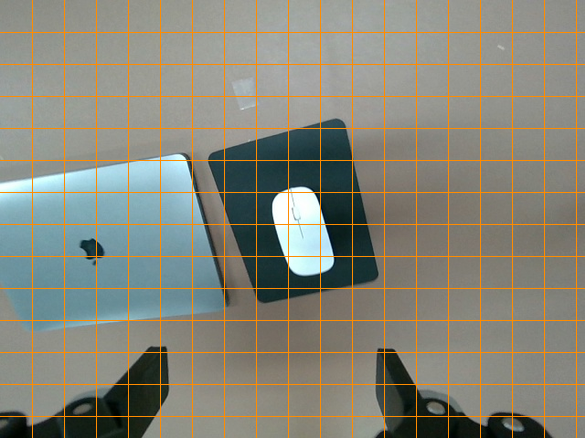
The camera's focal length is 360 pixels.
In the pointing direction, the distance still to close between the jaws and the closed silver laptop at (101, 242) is 28.5cm.
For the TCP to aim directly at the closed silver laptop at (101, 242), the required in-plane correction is 23.6cm left and 1.3cm up.
